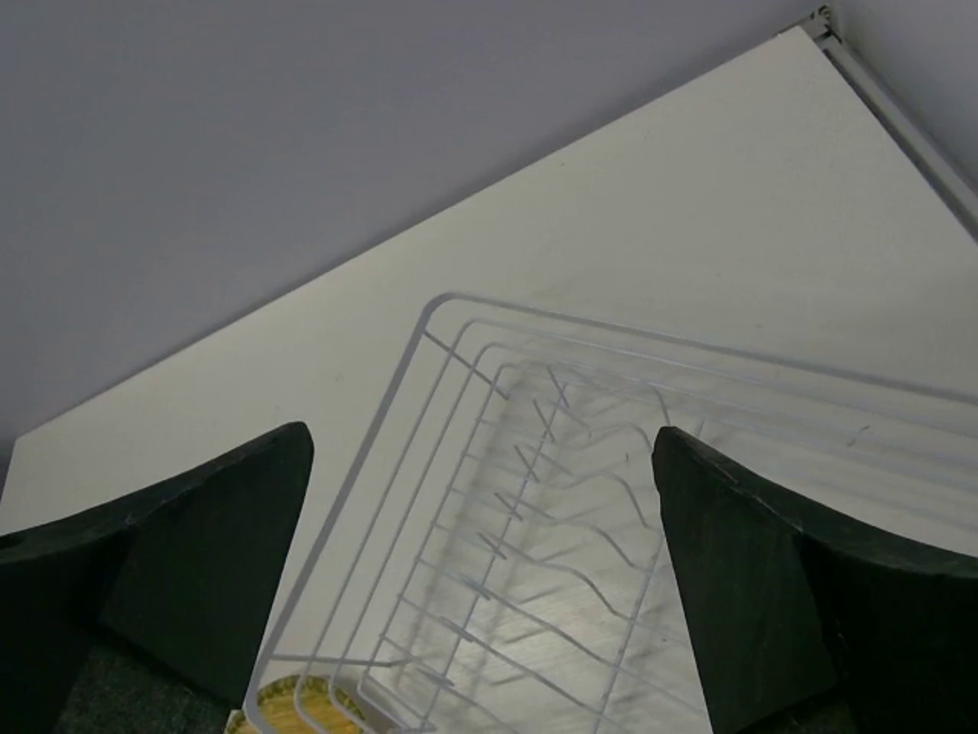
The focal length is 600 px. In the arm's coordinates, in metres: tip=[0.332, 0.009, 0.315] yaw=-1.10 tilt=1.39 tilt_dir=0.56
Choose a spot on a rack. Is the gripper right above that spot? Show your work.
Rack: pixel (486, 584)
Spot straight below the gripper: (711, 587)
Gap right in the image ≈ -0.160 m
Gap up in the image ≈ 0.012 m
Image right, in the arm's axes = (cos(yaw), sin(yaw)) = (cos(-1.10), sin(-1.10)) = (0.454, -0.891)
Image up, in the arm's axes = (-sin(yaw), cos(yaw)) = (0.891, 0.454)
Move = gap right × image right + gap up × image up = -0.160 × (0.454, -0.891) + 0.012 × (0.891, 0.454) = (-0.062, 0.148) m
Target = tip + move = (0.332, 0.009) + (-0.062, 0.148) = (0.270, 0.157) m
Length of the move = √((-0.062)² + 0.148²) = 0.160 m
Lined up (within 0.02 m)? 0.160 ≥ 0.02, so no
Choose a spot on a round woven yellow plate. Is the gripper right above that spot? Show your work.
Round woven yellow plate: pixel (277, 704)
Spot straight below the gripper: (711, 587)
Gap right in the image ≈ -0.339 m
Gap up in the image ≈ -0.070 m
Image right, in the arm's axes = (cos(yaw), sin(yaw)) = (cos(-1.10), sin(-1.10)) = (0.454, -0.891)
Image up, in the arm's axes = (-sin(yaw), cos(yaw)) = (0.891, 0.454)
Move = gap right × image right + gap up × image up = -0.339 × (0.454, -0.891) + (-0.070) × (0.891, 0.454) = (-0.216, 0.270) m
Target = tip + move = (0.332, 0.009) + (-0.216, 0.270) = (0.116, 0.279) m
Length of the move = √((-0.216)² + 0.270²) = 0.346 m
Lined up (within 0.02 m)? 0.346 ≥ 0.02, so no
